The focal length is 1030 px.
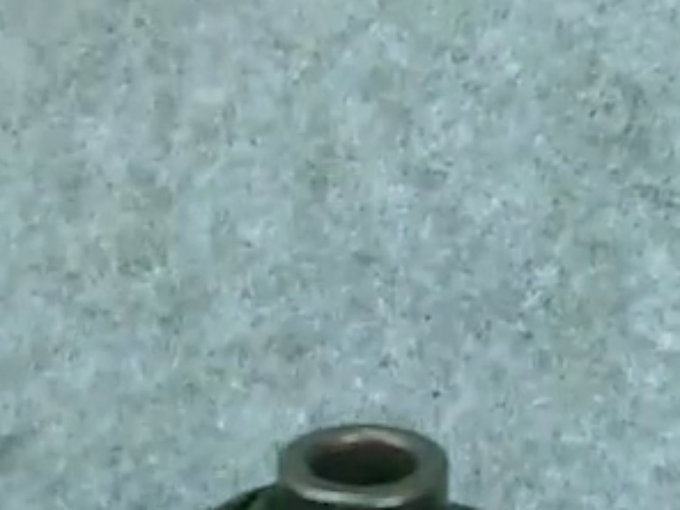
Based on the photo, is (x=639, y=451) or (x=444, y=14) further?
(x=444, y=14)

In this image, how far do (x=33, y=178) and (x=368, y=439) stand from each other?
116 millimetres

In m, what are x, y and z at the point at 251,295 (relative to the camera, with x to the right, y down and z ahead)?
(-0.017, 0.008, 0.199)

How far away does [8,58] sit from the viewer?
0.222m

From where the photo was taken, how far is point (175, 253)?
20.4 cm

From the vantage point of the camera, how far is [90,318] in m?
0.205

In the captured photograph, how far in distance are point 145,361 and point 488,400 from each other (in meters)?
0.066

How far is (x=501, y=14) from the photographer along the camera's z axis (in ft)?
0.663

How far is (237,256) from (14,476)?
5.9 centimetres

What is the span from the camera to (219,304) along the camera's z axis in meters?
0.200

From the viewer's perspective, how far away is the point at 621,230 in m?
0.187

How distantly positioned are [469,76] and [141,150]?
0.218ft

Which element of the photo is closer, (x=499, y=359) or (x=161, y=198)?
(x=499, y=359)

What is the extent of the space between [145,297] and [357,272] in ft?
0.136

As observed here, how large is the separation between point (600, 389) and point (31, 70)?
0.131 m

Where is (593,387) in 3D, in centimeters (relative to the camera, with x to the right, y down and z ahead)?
(4.5, 2.4, 18.1)

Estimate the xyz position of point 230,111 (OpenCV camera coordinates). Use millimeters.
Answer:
(-21, -28, 209)

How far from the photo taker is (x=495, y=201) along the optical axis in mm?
194

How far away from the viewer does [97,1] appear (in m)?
0.220

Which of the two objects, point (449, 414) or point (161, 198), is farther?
point (161, 198)

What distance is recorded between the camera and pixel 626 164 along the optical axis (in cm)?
19.0
